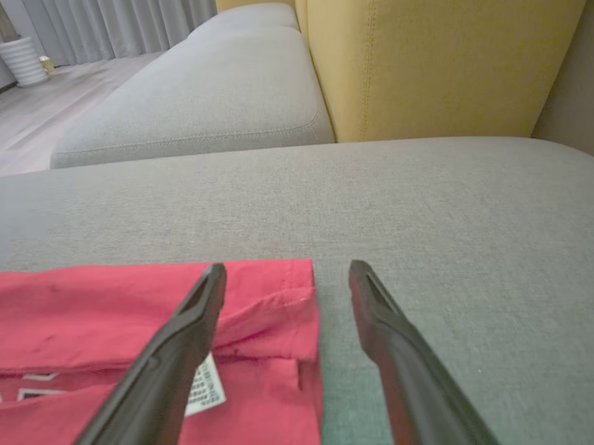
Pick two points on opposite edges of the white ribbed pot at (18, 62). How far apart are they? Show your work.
Real size ~ 26.8 cm
Opposite edges: (9, 67), (37, 55)
Size in the image = sqrt((37 - 9)**2 + (67 - 55)**2) = 30 px
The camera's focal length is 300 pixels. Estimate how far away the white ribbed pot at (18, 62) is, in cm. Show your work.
Distance = focal length * real size / size in the image = 300 * 26.8 / 30 = 268.0 cm
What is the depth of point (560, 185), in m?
0.279
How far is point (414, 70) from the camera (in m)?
0.419
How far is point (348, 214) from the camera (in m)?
0.260
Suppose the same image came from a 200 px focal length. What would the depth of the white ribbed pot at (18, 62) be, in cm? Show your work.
Distance = focal length * real size / size in the image = 200 * 26.8 / 30 = 178.7 cm
